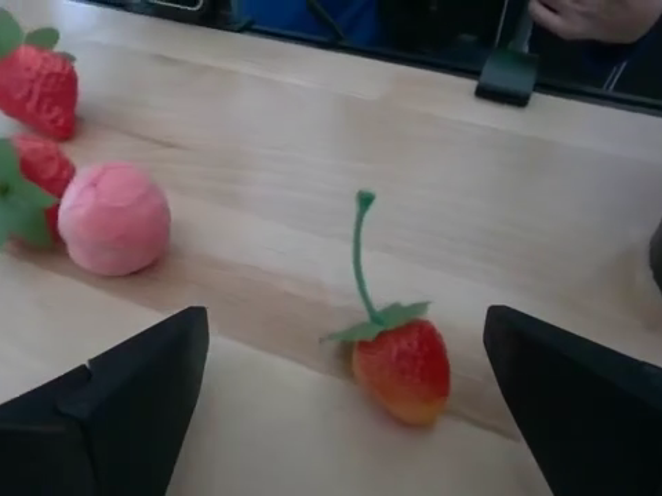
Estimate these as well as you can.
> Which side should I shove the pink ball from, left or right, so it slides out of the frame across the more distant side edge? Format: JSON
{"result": "left"}
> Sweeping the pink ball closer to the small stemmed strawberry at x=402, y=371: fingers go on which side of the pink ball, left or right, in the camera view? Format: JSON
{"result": "left"}
